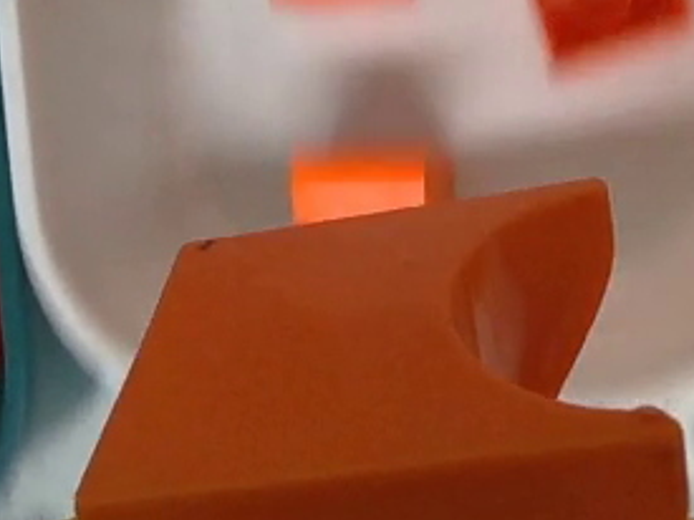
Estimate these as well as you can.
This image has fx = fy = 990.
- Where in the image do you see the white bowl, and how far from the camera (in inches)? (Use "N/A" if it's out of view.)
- x=117, y=56, 9.1 in
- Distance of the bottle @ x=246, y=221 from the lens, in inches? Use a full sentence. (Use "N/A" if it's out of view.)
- N/A
